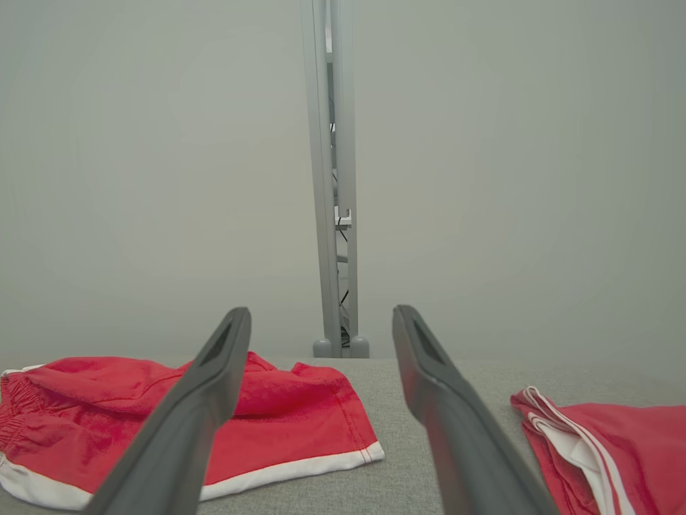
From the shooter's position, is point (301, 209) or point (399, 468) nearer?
point (399, 468)

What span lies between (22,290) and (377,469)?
845mm

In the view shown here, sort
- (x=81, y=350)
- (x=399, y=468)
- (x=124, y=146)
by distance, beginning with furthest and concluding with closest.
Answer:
(x=81, y=350)
(x=124, y=146)
(x=399, y=468)

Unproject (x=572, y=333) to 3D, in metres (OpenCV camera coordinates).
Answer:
(0.418, 0.139, 0.670)

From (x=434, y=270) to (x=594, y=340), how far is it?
320 millimetres

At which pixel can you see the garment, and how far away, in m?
[117,426], 0.280 m

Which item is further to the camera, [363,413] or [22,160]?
[22,160]

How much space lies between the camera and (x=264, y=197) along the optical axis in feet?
2.07

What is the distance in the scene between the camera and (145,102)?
590 millimetres

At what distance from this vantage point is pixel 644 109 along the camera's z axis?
559mm

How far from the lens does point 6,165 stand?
24.44 inches

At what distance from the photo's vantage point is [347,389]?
1.039 ft

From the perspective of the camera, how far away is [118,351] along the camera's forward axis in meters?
0.73

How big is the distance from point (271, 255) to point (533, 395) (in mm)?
479

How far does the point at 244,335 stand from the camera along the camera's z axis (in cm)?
9.7

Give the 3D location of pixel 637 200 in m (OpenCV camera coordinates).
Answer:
(0.477, -0.093, 0.596)

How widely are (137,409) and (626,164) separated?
747 millimetres

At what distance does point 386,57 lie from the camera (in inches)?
22.42
